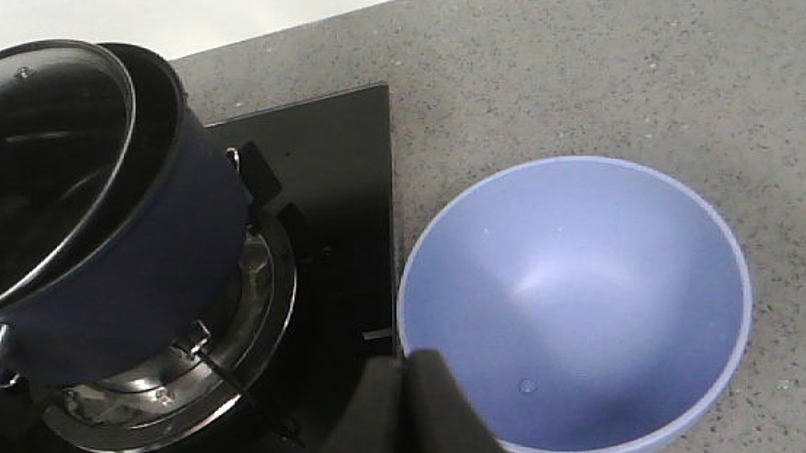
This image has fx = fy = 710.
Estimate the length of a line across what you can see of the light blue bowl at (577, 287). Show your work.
Physical size ≈ 14.9 cm
Edge pixels: (466, 191), (700, 414)
Size in pixels = √((700 - 466)² + (414 - 191)²) = 323 px
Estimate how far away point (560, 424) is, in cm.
34.2
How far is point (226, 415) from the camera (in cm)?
40.0
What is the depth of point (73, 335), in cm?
32.2
